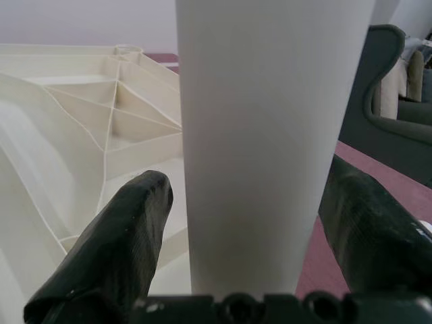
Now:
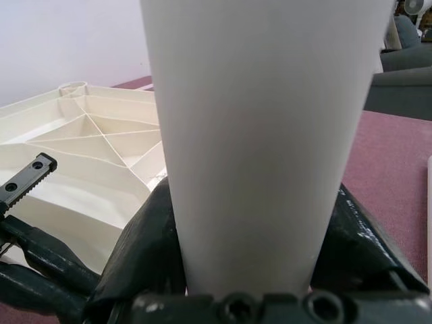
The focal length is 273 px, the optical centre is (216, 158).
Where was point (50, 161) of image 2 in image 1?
moved
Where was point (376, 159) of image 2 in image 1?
hidden
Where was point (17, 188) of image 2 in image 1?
moved
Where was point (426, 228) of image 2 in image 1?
hidden
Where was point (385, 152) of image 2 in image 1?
hidden
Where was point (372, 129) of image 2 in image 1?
hidden
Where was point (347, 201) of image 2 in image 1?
on the gripper
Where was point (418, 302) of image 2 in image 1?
on the gripper
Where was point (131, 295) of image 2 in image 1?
on the gripper
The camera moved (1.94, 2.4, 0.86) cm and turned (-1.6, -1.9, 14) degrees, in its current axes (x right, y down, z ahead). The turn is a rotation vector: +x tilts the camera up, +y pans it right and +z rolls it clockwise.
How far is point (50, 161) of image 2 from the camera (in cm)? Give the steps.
In image 1: it moved, so can't triangulate
Depth by eye ≈ 18.4 cm
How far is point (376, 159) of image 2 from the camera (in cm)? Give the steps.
In image 1: hidden, so can't triangulate
Depth by eye ≈ 34.7 cm
